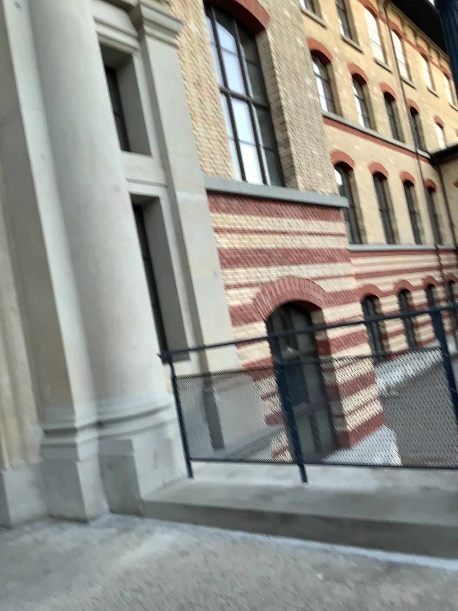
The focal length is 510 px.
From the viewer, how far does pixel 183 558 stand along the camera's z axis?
2.90 metres

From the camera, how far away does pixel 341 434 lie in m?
3.22

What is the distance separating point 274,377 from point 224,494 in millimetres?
845

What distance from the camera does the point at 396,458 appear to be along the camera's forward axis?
2.98 m

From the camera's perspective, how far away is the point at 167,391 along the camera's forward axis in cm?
426

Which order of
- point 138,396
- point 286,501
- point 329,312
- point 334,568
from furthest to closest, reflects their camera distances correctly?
point 138,396
point 329,312
point 286,501
point 334,568

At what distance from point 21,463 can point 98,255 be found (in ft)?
6.17

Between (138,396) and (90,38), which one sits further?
(90,38)

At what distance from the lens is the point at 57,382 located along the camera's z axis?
4.27 m

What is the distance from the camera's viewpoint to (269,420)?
3.54m

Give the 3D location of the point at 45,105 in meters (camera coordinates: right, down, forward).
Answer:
(-1.57, -1.67, 4.37)

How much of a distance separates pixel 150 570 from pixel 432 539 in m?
1.51

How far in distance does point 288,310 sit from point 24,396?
250 centimetres

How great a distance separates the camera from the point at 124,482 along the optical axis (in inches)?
154

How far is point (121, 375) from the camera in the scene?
4207mm

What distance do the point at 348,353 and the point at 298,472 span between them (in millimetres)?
911

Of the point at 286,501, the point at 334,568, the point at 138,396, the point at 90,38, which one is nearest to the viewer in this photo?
the point at 334,568

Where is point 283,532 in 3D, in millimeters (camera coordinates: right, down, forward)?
(328, 1365, 2967)

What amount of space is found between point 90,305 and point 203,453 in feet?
4.96

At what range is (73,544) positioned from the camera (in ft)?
11.2

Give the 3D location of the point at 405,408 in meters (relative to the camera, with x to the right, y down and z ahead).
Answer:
(1.02, 0.63, 2.90)
